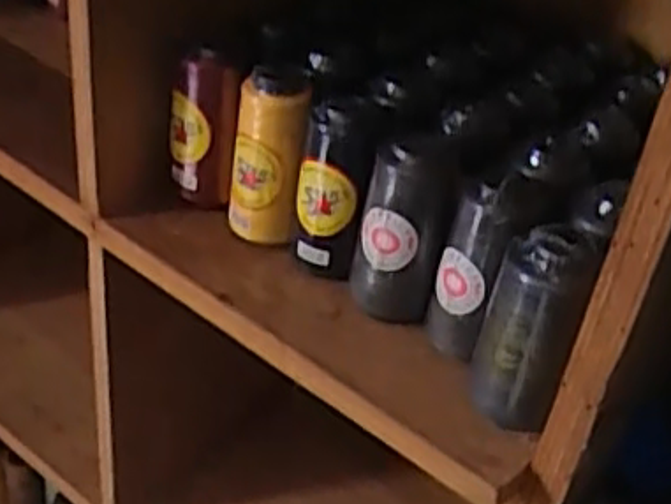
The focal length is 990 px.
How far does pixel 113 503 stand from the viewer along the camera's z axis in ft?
2.736

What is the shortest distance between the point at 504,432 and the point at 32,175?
0.358 m

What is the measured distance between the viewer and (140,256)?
2.080 feet

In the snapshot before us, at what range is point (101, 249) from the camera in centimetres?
65.4

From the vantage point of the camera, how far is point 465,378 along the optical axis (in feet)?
1.800

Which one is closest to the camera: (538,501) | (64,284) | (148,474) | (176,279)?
(538,501)

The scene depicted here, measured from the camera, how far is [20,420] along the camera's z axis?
887mm

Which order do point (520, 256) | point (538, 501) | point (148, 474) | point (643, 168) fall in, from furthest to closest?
point (148, 474)
point (538, 501)
point (520, 256)
point (643, 168)

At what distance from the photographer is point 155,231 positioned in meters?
0.648

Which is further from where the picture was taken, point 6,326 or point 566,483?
point 6,326

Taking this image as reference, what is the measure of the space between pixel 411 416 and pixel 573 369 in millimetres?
106

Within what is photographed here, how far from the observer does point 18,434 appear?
0.886 m

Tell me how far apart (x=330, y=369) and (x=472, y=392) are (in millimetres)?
87

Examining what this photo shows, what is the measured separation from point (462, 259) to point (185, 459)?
40.6 cm

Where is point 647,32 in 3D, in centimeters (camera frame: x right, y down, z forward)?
(21.3, -14.9, 69.4)

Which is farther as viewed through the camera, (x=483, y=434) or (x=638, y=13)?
(x=638, y=13)

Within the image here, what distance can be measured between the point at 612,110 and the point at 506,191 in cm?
14.1

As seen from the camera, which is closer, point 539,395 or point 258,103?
point 539,395

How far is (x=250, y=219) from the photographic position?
63.2 centimetres

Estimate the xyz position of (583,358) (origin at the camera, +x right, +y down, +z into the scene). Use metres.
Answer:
(0.117, 0.051, 0.467)

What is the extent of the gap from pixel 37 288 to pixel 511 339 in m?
0.582

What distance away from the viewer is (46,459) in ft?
2.854

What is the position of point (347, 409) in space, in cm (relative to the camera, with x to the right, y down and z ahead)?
(0.7, 8.9, 55.6)
